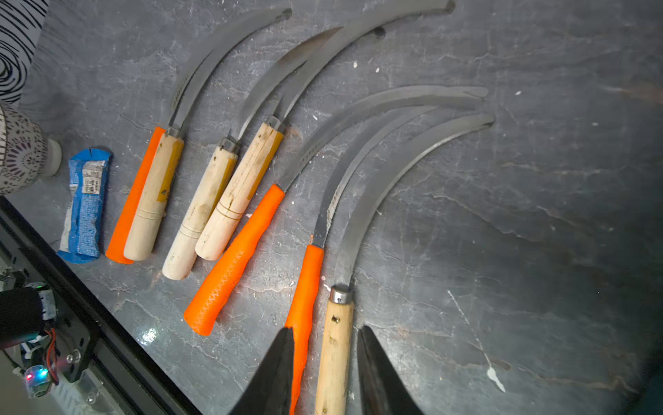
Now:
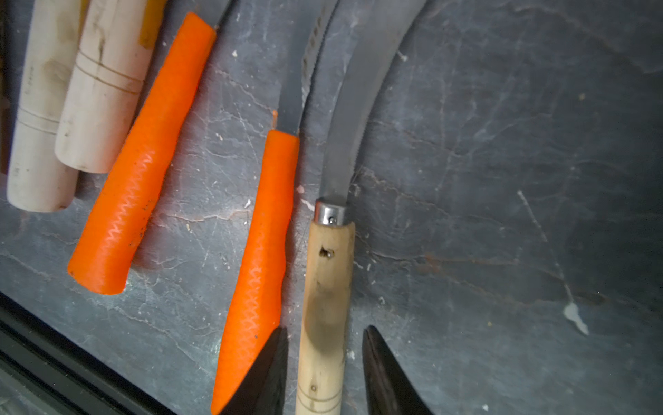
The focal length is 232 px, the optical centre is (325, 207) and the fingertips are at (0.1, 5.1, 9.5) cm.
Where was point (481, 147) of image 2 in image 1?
[424, 263]
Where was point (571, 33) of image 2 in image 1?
[463, 210]
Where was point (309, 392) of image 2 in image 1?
[321, 413]
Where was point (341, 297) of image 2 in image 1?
[344, 348]
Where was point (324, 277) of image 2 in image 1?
[334, 334]
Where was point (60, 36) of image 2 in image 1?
[210, 194]
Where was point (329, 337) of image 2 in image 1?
[336, 374]
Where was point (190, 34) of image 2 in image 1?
[272, 194]
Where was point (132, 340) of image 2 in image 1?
[203, 372]
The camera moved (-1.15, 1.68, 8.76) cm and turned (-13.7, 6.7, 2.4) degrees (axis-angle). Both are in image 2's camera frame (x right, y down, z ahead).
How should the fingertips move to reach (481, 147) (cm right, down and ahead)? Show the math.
In image 1: (424, 263)
Lens distortion: small
With the camera's turn undone = (424, 263) rotated by (13.7, -6.7, -2.4) degrees = (392, 202)
Parallax in x = 392 − 481 = -89 px
Pixels from centre = 392 − 325 = 67 px
Depth = (focal length × move right − pixels from centre × move ahead) / parallax = (232 × (-1.15) − 67 × 8.76) / (-89) = (-266.8 − 586.92) / (-89) = -853.72 / (-89) = 9.6 cm
Right of the camera ≈ 6.4 cm
Down from the camera ≈ -2.3 cm
Offset = (right, down, depth) − fingertips = (6.4, -2.3, 9.6) − (0.1, 5.1, 9.5) = (6.3, -7.4, 0.1) cm
Is that point where the fingertips would close? no
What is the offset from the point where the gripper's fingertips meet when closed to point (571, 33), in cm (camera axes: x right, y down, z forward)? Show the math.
In image 1: (463, 210)
Lens distortion: small
With the camera's turn undone = (463, 210) rotated by (13.7, -6.7, -2.4) degrees = (431, 150)
Parallax in x = 431 − 571 = -140 px
Pixels from centre = 431 − 325 = 106 px
Depth = (focal length × move right − pixels from centre × move ahead) / parallax = (232 × (-1.15) − 106 × 8.76) / (-140) = (-266.8 − 928.56) / (-140) = -1195.36 / (-140) = 8.5 cm
Right of the camera ≈ 9.0 cm
Down from the camera ≈ -6.0 cm
Offset = (right, down, depth) − fingertips = (9.0, -6.0, 8.5) − (0.1, 5.1, 9.5) = (8.9, -11.1, -1.0) cm
Is that point where the fingertips would close? no
